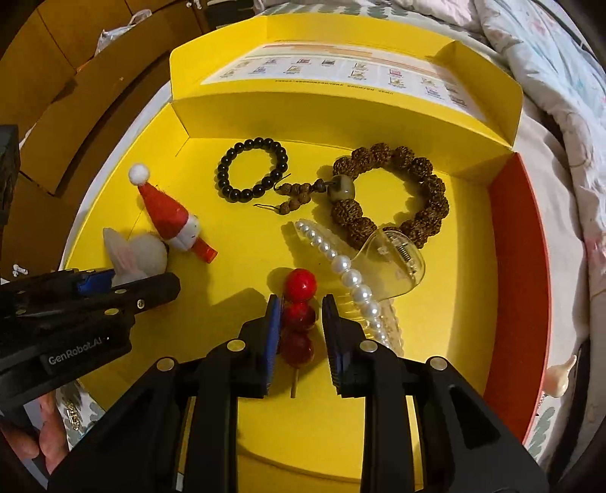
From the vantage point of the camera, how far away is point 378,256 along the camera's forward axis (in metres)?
0.116

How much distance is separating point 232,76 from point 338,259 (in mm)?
215

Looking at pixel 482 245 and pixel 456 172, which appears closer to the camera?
pixel 482 245

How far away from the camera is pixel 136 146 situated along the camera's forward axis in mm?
167

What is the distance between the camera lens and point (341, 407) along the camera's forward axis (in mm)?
114

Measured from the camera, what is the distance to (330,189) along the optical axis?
6.13 inches

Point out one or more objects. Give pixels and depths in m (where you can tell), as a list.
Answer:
- black bead bracelet (253, 170)
- red Santa-hat hair clip (169, 216): 0.144 m
- brown rough-bead bracelet (394, 197)

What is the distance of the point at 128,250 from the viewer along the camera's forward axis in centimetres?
12.8

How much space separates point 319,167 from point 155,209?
13.1 cm

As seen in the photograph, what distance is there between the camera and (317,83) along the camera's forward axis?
0.164m

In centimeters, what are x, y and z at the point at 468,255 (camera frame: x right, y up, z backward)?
(12.7, -0.8, -14.2)

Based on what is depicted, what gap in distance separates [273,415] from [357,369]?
85mm

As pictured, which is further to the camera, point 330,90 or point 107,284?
point 330,90

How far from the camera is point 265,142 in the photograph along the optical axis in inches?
7.85

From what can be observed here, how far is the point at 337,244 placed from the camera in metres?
0.134

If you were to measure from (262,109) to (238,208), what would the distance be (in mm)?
91

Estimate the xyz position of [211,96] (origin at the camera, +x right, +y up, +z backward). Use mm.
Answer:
(-81, 137, -176)

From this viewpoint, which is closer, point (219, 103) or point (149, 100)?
point (219, 103)
